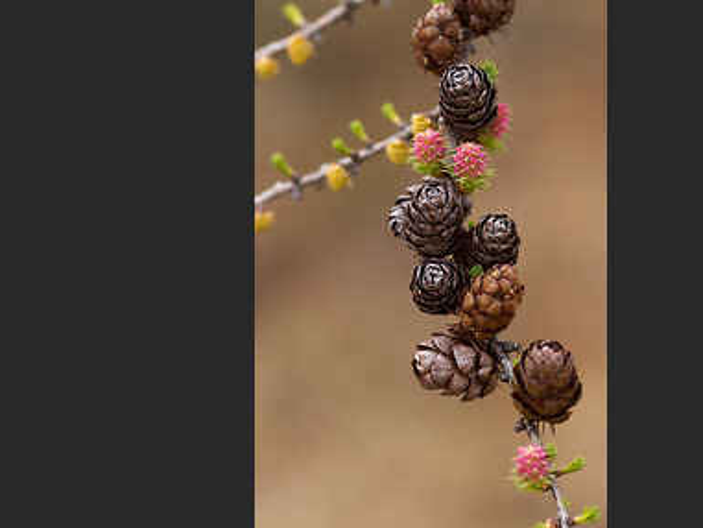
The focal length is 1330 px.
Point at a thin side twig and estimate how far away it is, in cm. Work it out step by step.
Pixel: (342, 163)
Edges: (255, 204), (438, 115)
Size in the image = √((438 - 255)² + (204 - 115)²) = 203 px
True size ≈ 5.6 cm
Depth = focal length × true size / size in the image = 1330 × 5.6 / 203 = 36.7 cm
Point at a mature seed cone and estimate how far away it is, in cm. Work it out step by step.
Pixel: (454, 366)
Edges: (416, 353), (497, 379)
Size in the image = √((497 - 416)² + (379 - 353)²) = 85 px
True size ≈ 2.1 cm
Depth = focal length × true size / size in the image = 1330 × 2.1 / 85 = 32.9 cm
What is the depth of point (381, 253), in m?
0.464
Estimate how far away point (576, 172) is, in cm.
45.3
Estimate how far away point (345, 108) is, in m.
0.456
